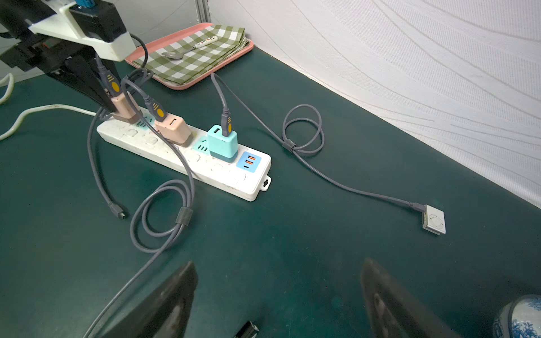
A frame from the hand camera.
the silver player at [434, 220] grip opening: 0.037 m.
the white power strip at [223, 177] depth value: 0.308 m.
the teal adapter at [223, 143] range from camera: 0.294 m.
camera-to-silver player at [434, 220] distance: 0.319 m.
range the pink adapter at [125, 110] to the white power strip at [223, 177]: 0.185 m.
